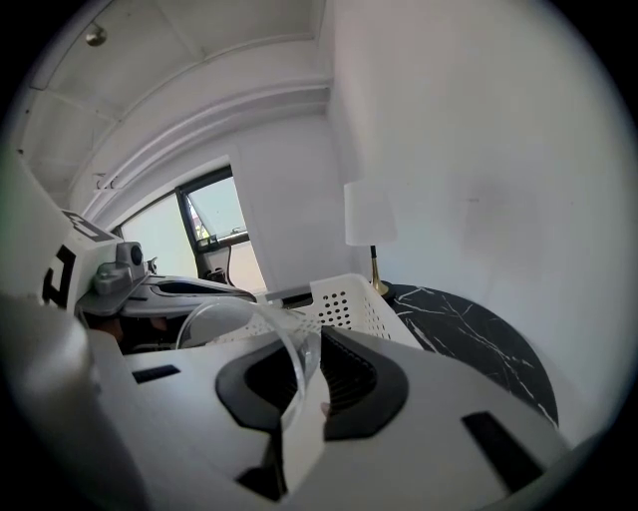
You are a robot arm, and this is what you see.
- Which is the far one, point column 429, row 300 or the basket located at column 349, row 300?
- point column 429, row 300
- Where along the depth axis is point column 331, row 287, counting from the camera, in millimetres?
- roughly 251 mm
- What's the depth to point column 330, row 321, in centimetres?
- roughly 26.6 cm
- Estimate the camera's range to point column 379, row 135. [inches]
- roughly 22.9 in
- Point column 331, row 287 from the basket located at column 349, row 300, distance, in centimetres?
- roughly 4.1 cm
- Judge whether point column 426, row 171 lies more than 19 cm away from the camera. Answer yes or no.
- yes
